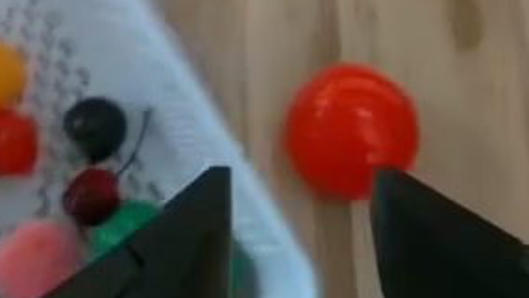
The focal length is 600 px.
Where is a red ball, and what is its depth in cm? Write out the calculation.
Pixel: (350, 136)
Edges: (294, 167), (403, 94)
Size in the image = √((403 − 294)² + (167 − 94)²) = 131 px
True size ≈ 5.2 cm
Depth = focal length × true size ÷ size in the image = 600 × 5.2 ÷ 131 = 23.8 cm
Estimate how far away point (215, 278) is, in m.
0.084
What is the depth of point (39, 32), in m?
0.258
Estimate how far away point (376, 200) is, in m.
0.100
